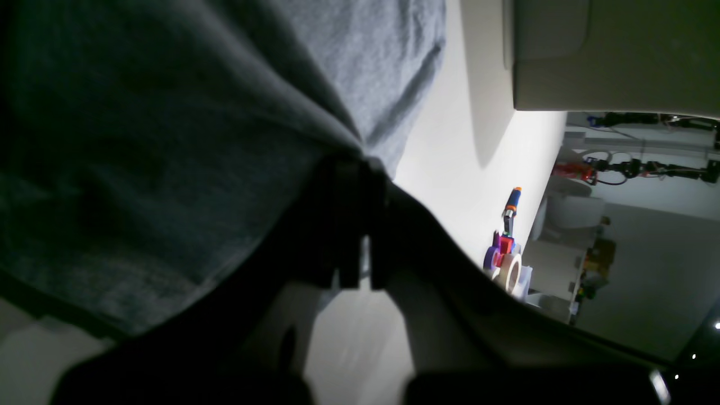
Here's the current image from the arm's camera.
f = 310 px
Prompt: Tell me the distance from the viewpoint to the surface at (197, 244). I need it in centimeters. Round it. Reply in plain English.
Response: 14 cm from the camera.

Prompt: What's the depth to the surface at (485, 107) in centimeters? Round it. Reply in plain English.
Response: 48 cm.

Prompt: Give me the depth of the surface at (502, 145). I need it in centimeters. Round it. Reply in plain English.
Response: 61 cm.

Prompt: Is the surface at (606, 153) further away from the camera than the surface at (694, 144)?
Response: yes

Prompt: Distance from camera to the surface at (326, 27): does it exceed 8 cm?
Response: yes

Prompt: How far off is the surface at (326, 27) from the surface at (606, 153) in centimeters? Round it. Reply in plain English.
Response: Estimated: 165 cm.

Prompt: distance camera the surface at (282, 147)
I need it in centimeters. Round it. Reply in plain English.
Response: Close to 14 cm.

